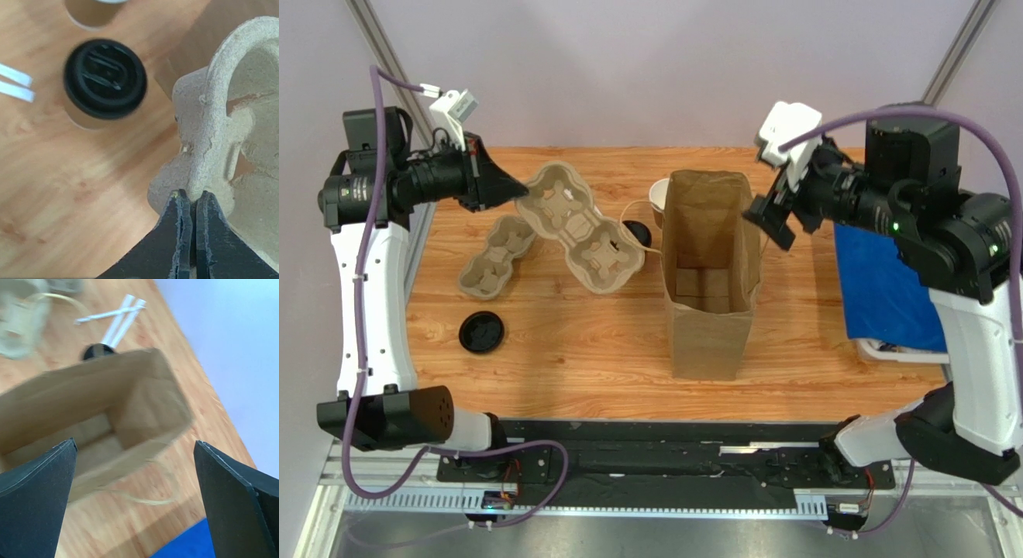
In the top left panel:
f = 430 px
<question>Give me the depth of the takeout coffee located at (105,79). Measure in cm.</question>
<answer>45</answer>
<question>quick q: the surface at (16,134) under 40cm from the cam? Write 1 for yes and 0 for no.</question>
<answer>0</answer>
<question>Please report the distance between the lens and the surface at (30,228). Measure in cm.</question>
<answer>49</answer>
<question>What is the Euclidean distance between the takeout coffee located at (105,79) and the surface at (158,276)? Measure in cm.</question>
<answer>38</answer>
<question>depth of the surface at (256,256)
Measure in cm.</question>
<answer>9</answer>
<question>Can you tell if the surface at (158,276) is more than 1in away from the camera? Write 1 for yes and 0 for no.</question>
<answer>1</answer>
